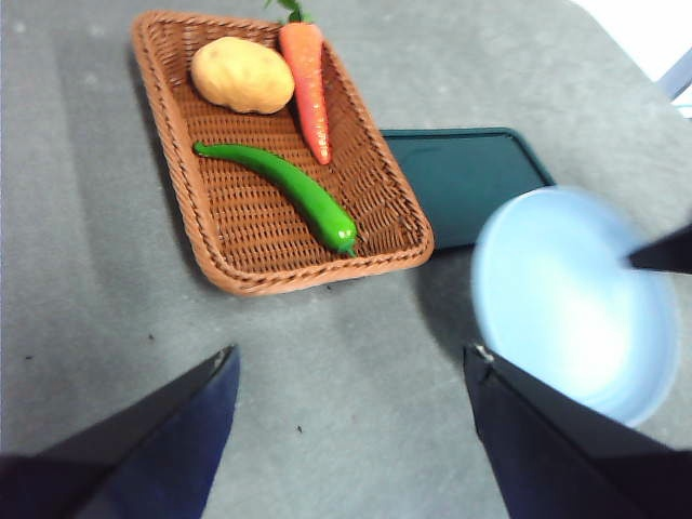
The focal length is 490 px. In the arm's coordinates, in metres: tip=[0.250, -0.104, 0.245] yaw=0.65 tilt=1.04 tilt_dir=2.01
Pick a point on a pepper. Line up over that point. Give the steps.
Pepper: at (283, 182)
Where the gripper would land: below the picture
Error right in the picture ≈ 0.002 m
Error up in the picture ≈ 0.254 m
Picture right, in the arm's axes = (cos(yaw), sin(yaw)) = (cos(0.65), sin(0.65)) = (0.796, 0.605)
Picture up, in the arm's axes = (-sin(yaw), cos(yaw)) = (-0.605, 0.796)
Move = error right × picture right + error up × picture up = 0.002 × (0.796, 0.605) + 0.254 × (-0.605, 0.796) = (-0.152, 0.203) m
Goal = tip + move = (0.250, -0.104) + (-0.152, 0.203) = (0.098, 0.099) m
Distance to move = √((-0.152)² + 0.203²) = 0.254 m
Lined up to begin with (within 0.02 m)? 0.254 ≥ 0.02, so no
